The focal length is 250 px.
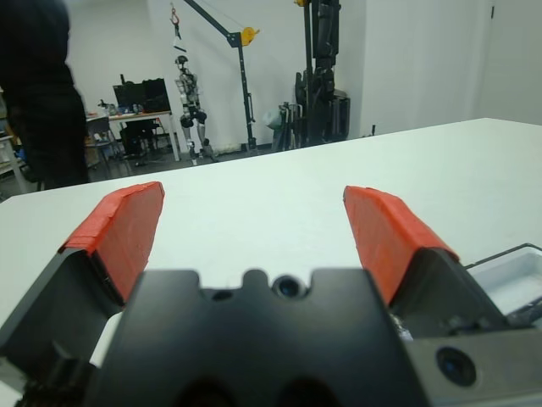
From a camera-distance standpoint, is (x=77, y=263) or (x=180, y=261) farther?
(x=180, y=261)

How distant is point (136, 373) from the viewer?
0.137 feet

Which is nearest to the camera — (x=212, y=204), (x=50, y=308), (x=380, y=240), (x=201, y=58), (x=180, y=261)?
(x=50, y=308)

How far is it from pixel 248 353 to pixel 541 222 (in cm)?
45.2

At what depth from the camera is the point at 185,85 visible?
1.956 metres

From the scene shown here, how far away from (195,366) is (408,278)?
6.7 centimetres

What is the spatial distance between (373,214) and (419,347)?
58 millimetres

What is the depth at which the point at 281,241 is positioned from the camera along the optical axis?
30.0 centimetres

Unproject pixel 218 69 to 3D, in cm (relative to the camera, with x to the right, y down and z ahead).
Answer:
(-32.7, -131.2, 231.9)

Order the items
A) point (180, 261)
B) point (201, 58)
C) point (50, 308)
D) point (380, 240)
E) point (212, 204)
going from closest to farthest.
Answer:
point (50, 308), point (380, 240), point (180, 261), point (212, 204), point (201, 58)

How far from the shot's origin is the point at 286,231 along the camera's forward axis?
0.318 m

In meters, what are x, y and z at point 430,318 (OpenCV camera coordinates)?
(0.050, 0.030, 0.071)

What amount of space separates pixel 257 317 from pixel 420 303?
5.6 cm

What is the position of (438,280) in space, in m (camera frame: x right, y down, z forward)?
(0.050, 0.018, 0.069)

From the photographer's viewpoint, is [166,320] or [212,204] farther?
[212,204]

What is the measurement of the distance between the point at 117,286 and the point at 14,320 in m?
0.030

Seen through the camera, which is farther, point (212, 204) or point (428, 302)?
point (212, 204)

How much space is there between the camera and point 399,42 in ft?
6.203

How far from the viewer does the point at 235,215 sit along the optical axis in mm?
361

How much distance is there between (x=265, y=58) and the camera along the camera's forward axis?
7.669 feet

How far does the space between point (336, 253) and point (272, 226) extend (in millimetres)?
90

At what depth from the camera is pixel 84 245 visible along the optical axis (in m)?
0.072

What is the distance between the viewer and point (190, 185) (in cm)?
47.9
